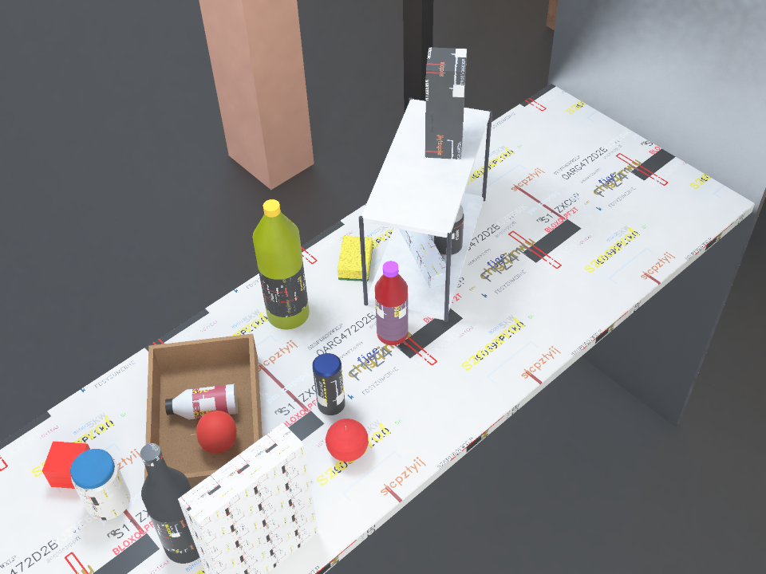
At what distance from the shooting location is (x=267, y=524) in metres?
1.53

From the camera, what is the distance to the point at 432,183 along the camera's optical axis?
6.160 ft

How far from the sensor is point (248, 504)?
145.3 centimetres

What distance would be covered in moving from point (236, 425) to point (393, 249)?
1.739ft

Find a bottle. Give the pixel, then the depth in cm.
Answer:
(167, 505), 150.8 cm

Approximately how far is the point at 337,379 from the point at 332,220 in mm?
1756

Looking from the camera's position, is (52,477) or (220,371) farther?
(220,371)

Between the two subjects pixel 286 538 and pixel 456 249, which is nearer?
pixel 286 538

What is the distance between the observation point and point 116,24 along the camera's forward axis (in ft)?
14.07

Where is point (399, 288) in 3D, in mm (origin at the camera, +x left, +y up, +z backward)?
(-31, -4, -1834)

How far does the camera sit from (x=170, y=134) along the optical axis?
12.443 ft

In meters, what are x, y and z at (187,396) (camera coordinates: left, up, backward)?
(0.362, -0.204, -1.804)

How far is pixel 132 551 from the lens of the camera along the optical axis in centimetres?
167.0

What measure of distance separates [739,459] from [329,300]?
1.45 m

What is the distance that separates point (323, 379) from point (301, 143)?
1.93 metres

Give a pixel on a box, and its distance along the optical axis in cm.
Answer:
(426, 257), 203.2 cm

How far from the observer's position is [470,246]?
2115 mm

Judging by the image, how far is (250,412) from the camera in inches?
72.64

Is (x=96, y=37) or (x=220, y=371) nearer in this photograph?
(x=220, y=371)
